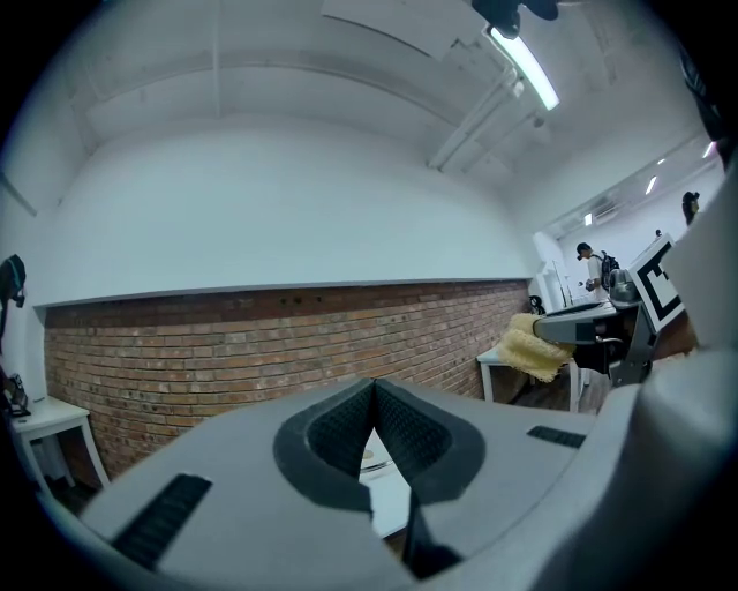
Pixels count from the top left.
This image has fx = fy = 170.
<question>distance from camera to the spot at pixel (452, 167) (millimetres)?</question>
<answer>approximately 1912 millimetres</answer>
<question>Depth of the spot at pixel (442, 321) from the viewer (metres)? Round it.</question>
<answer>approximately 1.27 metres</answer>
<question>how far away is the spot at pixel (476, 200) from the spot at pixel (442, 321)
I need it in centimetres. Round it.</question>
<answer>approximately 179 centimetres</answer>
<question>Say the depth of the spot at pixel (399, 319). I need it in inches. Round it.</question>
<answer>approximately 44 inches</answer>
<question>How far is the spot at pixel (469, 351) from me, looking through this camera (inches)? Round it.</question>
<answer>approximately 52 inches</answer>
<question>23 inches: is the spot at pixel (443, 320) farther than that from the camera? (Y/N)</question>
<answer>Y</answer>
